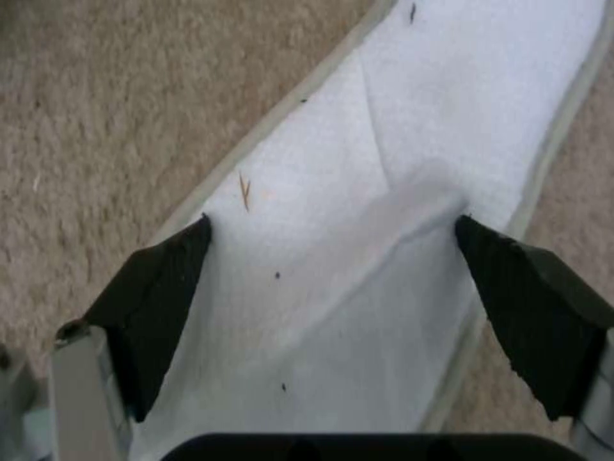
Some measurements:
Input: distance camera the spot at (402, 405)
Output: Roughly 121 mm.
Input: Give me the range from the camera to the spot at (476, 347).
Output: It's 128 mm away.
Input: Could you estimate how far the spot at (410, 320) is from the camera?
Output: Estimated at 127 mm.
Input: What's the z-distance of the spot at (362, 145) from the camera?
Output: The spot at (362, 145) sits about 131 mm away.
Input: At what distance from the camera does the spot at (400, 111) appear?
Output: 133 mm.
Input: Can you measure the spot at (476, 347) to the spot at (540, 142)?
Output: Roughly 71 mm.
